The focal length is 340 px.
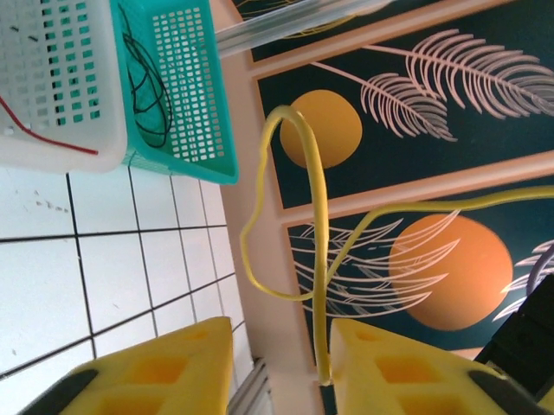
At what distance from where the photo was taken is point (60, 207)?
1.074ft

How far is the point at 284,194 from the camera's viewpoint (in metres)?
0.774

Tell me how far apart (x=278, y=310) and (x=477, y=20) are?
732 mm

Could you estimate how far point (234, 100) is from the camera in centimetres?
80.5

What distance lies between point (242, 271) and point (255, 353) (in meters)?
0.186

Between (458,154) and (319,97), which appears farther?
(319,97)

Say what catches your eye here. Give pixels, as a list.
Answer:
- yellow cable (320, 328)
- black cable (147, 95)

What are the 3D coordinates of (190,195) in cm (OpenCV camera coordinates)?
(-14.6, -2.4, 59.1)

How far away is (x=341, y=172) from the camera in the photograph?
2.447 ft

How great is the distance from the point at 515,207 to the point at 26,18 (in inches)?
30.99

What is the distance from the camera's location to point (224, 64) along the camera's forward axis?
81.1cm

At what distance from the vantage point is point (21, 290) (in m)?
0.276

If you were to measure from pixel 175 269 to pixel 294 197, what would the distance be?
0.348 meters

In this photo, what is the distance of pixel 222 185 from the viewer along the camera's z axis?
0.802 meters

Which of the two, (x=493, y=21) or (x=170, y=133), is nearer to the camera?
(x=170, y=133)

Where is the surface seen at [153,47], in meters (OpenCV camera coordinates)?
(-0.197, -0.263, 0.550)

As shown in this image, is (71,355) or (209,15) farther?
(209,15)

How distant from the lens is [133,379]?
0.065 metres
